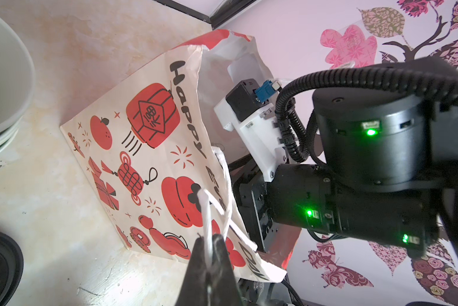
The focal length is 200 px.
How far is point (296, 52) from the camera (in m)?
0.594
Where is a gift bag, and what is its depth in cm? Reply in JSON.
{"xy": [137, 138], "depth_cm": 19.8}
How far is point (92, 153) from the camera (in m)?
0.256
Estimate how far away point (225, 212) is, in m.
0.148
